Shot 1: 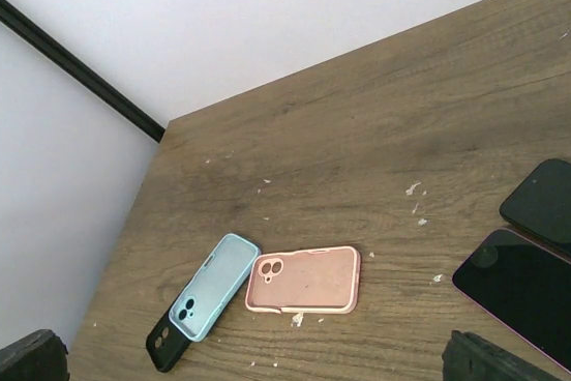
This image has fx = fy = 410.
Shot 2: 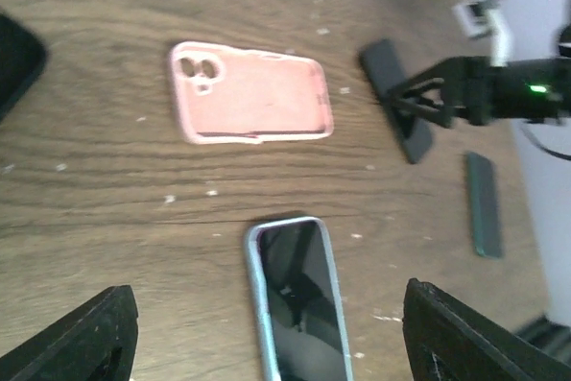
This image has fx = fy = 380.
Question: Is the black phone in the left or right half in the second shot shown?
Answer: Left

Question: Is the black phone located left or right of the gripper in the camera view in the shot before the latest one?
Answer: Right

